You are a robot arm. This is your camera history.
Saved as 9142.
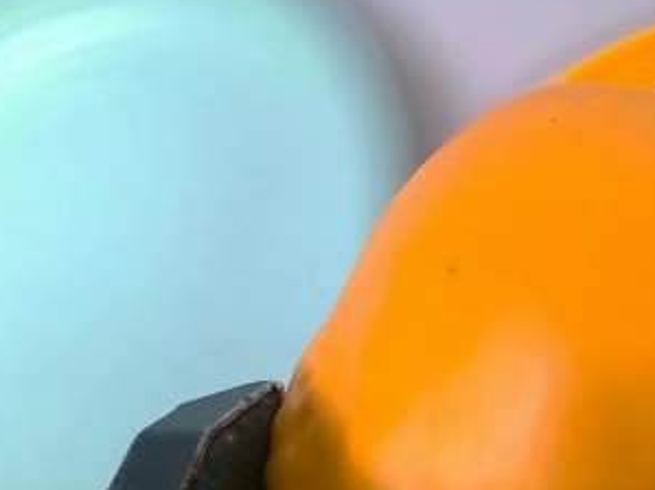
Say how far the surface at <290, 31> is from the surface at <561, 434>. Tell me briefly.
Approximately 198 mm.
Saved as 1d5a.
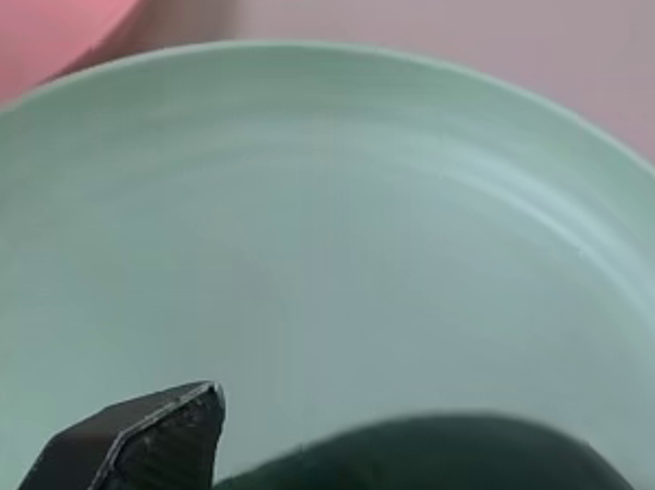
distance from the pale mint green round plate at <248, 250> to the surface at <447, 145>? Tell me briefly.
Approximately 59 mm.
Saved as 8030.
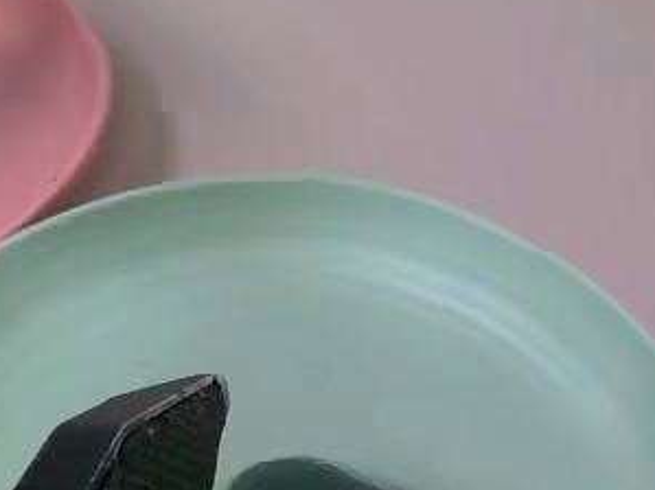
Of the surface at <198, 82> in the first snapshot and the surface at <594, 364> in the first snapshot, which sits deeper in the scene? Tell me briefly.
The surface at <198, 82> in the first snapshot lies farther out.
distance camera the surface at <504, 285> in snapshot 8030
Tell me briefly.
Depth: 240 mm.
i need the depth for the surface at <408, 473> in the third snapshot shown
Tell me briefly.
That's 206 mm.
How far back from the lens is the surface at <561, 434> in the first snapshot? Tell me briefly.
It's 68 mm away.
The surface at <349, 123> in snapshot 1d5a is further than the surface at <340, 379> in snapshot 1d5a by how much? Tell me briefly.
Looks like 39 mm.
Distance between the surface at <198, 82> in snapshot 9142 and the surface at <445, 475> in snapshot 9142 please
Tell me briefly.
roughly 208 mm
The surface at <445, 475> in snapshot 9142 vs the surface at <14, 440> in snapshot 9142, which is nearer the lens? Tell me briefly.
The surface at <445, 475> in snapshot 9142 is closest.
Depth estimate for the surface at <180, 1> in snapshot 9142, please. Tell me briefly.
Approximately 268 mm.
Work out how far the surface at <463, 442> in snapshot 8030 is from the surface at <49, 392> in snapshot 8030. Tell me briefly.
About 102 mm, straight-line.
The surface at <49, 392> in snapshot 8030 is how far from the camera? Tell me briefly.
216 mm or so.
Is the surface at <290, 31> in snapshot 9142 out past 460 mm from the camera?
No
